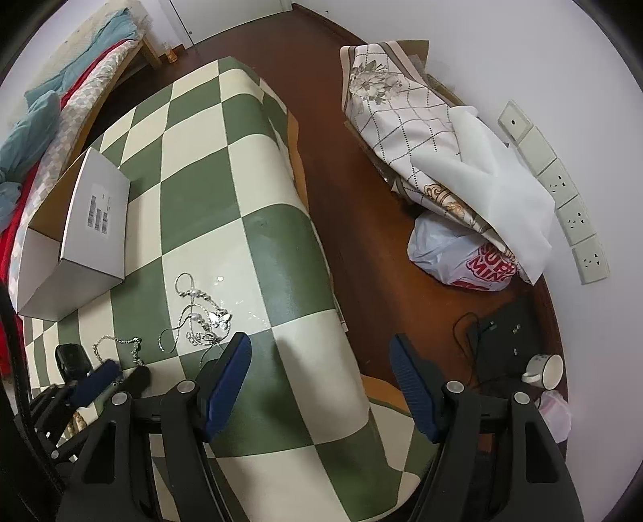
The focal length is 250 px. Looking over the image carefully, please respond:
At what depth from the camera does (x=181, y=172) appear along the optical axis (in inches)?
7.41

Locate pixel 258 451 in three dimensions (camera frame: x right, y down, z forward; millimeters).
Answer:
(-41, 118, 129)

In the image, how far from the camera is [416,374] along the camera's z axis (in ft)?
0.264

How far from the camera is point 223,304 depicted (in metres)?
0.155

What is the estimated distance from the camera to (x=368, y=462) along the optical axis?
0.402ft

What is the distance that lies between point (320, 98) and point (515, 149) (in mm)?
706

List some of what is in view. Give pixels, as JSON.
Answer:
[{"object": "tangled pearl-beaded silver necklace", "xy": [201, 317]}]

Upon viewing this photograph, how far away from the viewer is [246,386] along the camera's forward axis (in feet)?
0.462

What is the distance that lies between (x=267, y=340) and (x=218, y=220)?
0.310 ft

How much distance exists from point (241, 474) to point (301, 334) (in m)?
0.116

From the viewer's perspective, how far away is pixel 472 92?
0.434 meters

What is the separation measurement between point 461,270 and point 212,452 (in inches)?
20.04

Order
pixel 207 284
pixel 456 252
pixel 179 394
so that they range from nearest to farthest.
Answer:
pixel 179 394 → pixel 207 284 → pixel 456 252

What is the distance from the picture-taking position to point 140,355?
0.153 m

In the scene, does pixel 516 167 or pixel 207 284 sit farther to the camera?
pixel 516 167

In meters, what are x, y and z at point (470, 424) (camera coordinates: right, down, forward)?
(0.043, 0.044, 0.052)

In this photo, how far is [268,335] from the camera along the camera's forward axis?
14.7 centimetres

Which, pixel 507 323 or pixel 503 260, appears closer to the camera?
pixel 503 260
